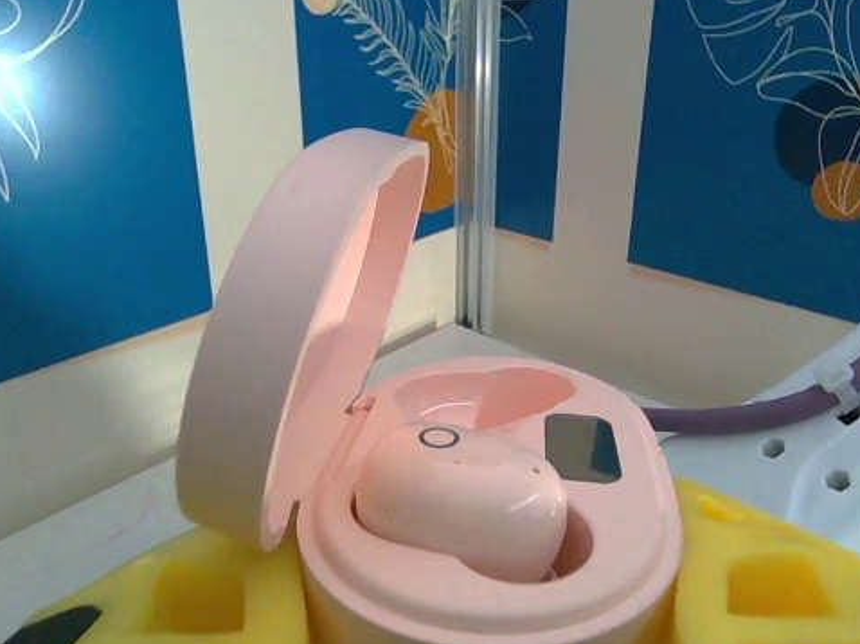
**If this photo were flipped top-to-bottom, which side of the seated earbud near (465, 493) would the lid be on: right or left?**
Left

**Camera's view: is rightward or leftward the way to push the seated earbud near (465, 493) so it ends up touching the lid?**
Leftward

